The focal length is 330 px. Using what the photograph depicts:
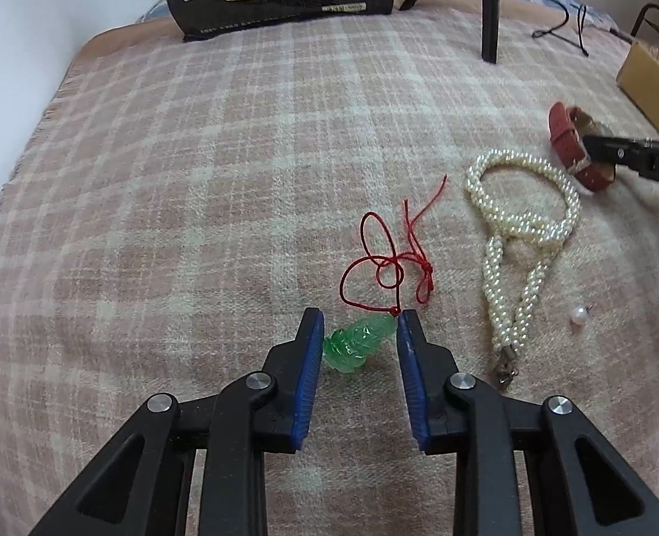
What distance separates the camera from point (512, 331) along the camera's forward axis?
12.9 cm

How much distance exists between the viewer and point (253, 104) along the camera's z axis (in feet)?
0.661

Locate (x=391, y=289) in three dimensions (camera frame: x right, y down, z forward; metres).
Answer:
(0.027, 0.010, 0.143)

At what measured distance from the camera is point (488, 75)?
21.3 cm

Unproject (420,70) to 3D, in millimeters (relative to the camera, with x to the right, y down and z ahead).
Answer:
(69, -153, 215)

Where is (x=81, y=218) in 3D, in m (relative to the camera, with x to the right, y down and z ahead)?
(-0.163, -0.027, 0.168)

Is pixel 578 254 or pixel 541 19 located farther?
pixel 541 19

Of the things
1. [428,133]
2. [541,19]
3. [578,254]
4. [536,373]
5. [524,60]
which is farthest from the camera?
[541,19]

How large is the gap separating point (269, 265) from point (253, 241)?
0.015 metres

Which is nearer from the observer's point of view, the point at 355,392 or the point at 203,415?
the point at 203,415

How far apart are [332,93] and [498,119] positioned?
11.8cm

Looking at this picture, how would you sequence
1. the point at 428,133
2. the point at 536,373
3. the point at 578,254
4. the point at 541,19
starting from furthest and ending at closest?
the point at 541,19 > the point at 428,133 > the point at 578,254 > the point at 536,373

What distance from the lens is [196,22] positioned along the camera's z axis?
24.6cm

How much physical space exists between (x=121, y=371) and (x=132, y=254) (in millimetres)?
63

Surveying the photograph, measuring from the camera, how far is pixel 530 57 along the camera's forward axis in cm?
23.0

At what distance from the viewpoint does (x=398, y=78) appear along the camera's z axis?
0.686 feet

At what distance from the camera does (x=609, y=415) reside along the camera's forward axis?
10.6 centimetres

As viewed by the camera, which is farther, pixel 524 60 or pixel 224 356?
pixel 524 60

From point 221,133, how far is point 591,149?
0.245 m

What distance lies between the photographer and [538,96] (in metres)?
0.201

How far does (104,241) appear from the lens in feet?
0.523

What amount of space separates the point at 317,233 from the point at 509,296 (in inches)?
3.83

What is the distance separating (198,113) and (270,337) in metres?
0.166
